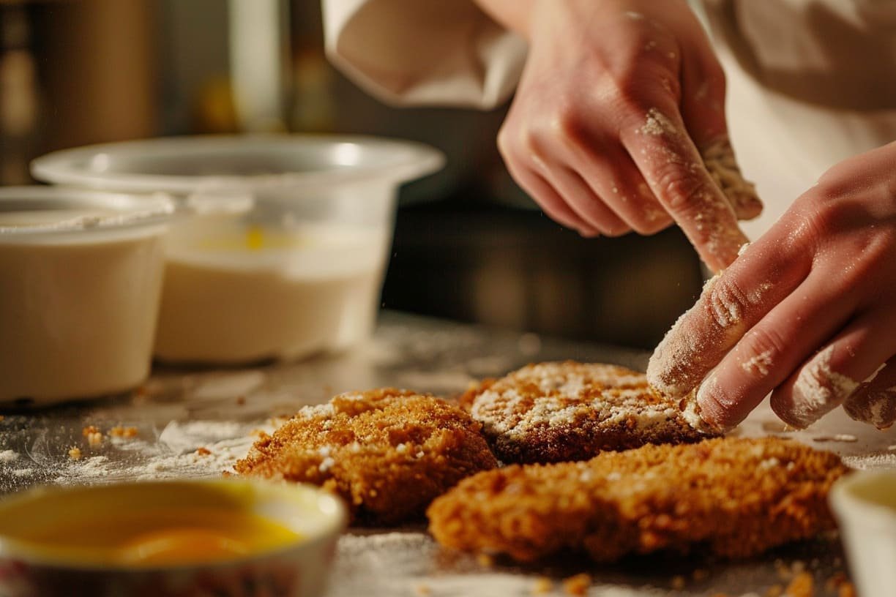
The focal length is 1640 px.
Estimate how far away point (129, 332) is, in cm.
80.2
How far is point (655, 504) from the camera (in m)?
0.564
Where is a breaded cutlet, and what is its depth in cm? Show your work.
Position in the image: (644, 502)
Endpoints: (430, 518), (845, 470)
Size in pixels = √((845 − 430)² + (518 − 470)²) = 418 px
Actual size ≈ 14.5 cm
Depth = focal length × actual size ÷ size in pixels = 1640 × 14.5 ÷ 418 = 56.9 cm
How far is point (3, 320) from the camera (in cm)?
75.7
